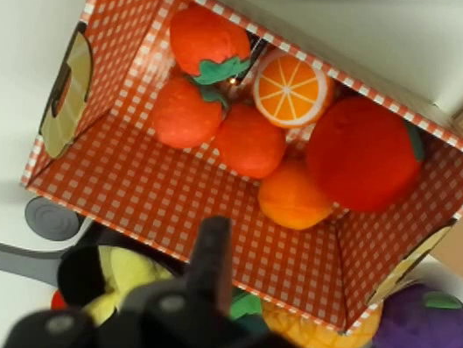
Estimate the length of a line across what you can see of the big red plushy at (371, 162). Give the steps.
True size ≈ 7.7 cm
Opposite edges: (314, 129), (412, 187)
Apparent size = √((412 - 314)² + (187 - 129)²) = 114 px
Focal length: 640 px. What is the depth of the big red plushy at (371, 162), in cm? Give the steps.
Distance from the camera = focal length · true size / apparent size = 640 · 7.7 / 114 = 43.2 cm
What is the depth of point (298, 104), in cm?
43.8
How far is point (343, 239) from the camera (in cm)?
52.1
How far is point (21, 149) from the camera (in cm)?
53.8
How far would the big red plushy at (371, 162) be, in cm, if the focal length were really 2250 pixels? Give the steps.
Distance from the camera = focal length · true size / apparent size = 2250 · 7.7 / 114 = 152.0 cm
